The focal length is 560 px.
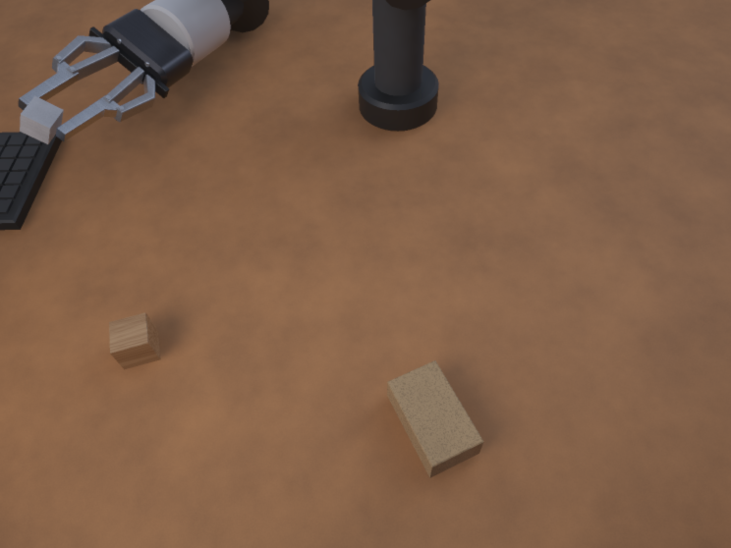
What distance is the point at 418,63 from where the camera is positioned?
1.844ft

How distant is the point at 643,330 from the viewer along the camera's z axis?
453mm

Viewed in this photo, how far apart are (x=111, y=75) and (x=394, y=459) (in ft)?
1.87

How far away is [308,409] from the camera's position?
0.43 m

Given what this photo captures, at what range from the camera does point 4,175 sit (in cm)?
56.2

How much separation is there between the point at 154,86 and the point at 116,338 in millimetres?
280

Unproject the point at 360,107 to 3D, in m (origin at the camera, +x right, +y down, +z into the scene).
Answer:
(-0.006, -0.181, 0.612)

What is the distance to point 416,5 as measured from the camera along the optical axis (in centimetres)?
49.6

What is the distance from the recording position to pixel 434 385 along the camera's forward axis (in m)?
0.41

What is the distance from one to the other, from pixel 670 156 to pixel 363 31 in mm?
394

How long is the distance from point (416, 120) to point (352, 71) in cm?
13.1

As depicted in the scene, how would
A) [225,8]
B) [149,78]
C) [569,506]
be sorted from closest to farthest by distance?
[569,506], [149,78], [225,8]

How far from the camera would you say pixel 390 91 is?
581mm

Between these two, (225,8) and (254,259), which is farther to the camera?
(225,8)

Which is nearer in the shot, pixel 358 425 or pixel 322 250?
pixel 358 425

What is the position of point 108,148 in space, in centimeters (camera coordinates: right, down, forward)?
(-27.6, -13.4, 60.5)

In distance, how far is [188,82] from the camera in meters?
0.67
